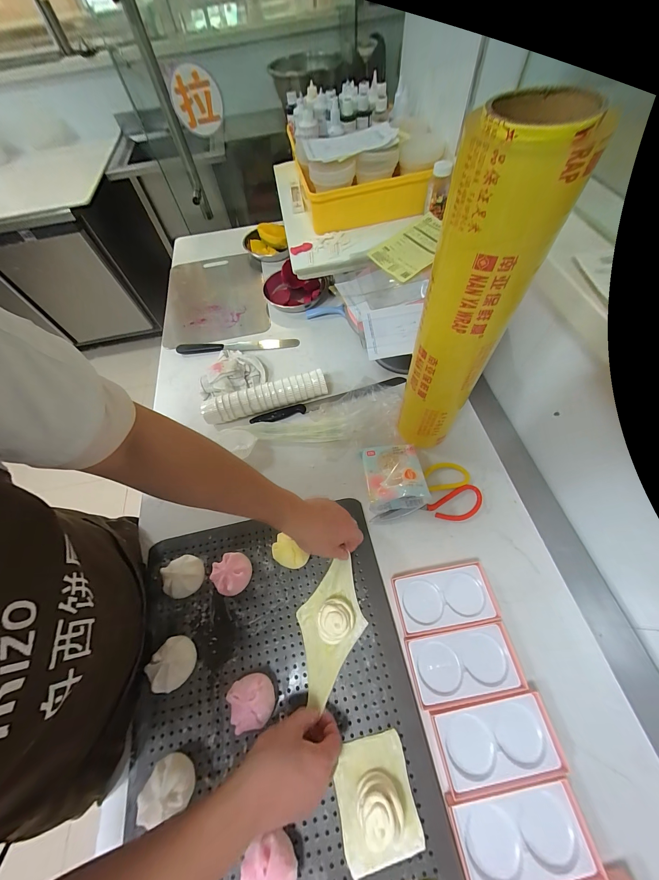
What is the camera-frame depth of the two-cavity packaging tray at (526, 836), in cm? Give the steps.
Opposite edges: (453, 830), (587, 830)
Real size across the view ~ 15.8 cm
Size in pixels = 587 - 453 = 134 px
Focal length ~ 290 px
Depth = focal length * real size / size in pixels = 290 * 15.8 / 134 = 34.2 cm
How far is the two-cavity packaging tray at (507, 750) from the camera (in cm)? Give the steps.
Opposite edges: (441, 758), (554, 732)
Real size across the view ~ 15.3 cm
Size in pixels = sqrt((554 - 441)**2 + (758 - 732)**2) = 116 px
Depth = focal length * real size / size in pixels = 290 * 15.3 / 116 = 38.2 cm
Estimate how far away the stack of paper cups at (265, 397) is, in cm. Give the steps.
Opposite edges: (201, 414), (326, 382)
Real size across the view ~ 29.6 cm
Size in pixels = sqrt((326 - 201)**2 + (414 - 382)**2) = 129 px
Depth = focal length * real size / size in pixels = 290 * 29.6 / 129 = 66.5 cm
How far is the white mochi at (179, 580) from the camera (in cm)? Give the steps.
Opposite edges: (160, 576), (205, 576)
Real size across the view ~ 7.7 cm
Size in pixels = 205 - 160 = 45 px
Depth = focal length * real size / size in pixels = 290 * 7.7 / 45 = 49.6 cm
